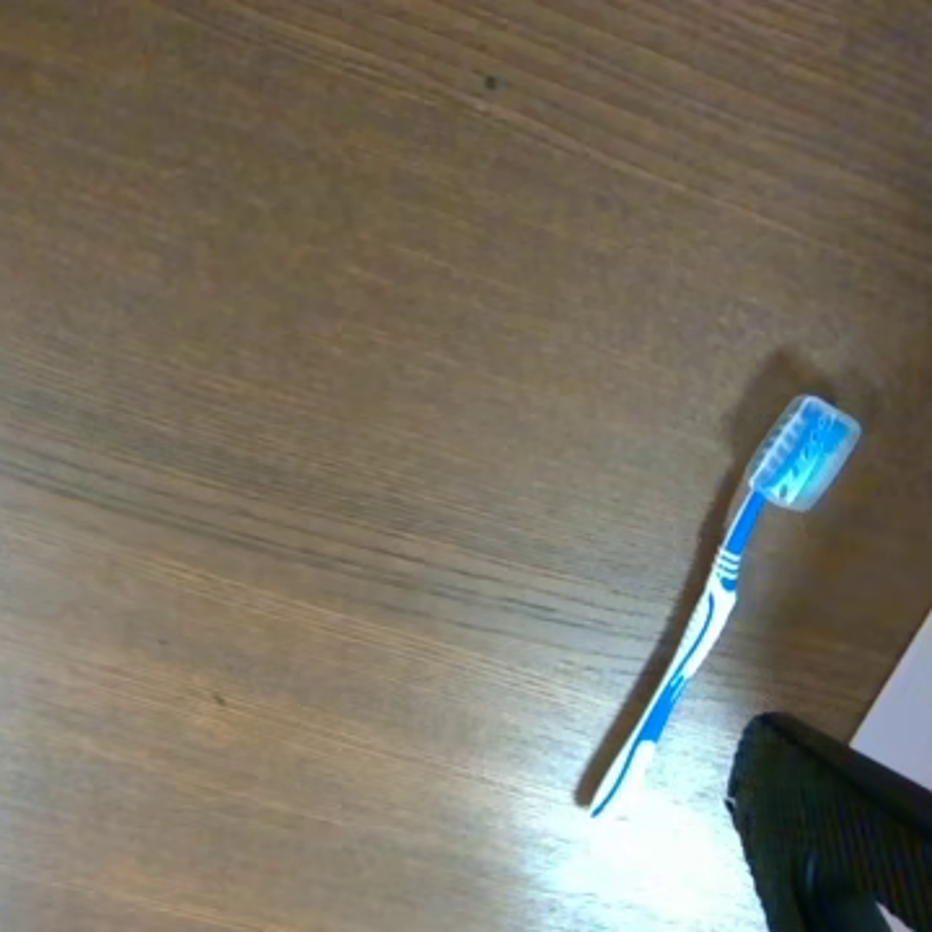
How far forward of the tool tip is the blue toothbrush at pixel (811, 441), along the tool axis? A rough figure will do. Around 18 cm
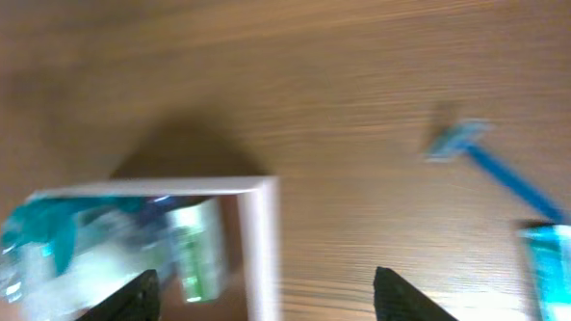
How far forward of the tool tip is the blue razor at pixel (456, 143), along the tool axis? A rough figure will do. Around 19 cm
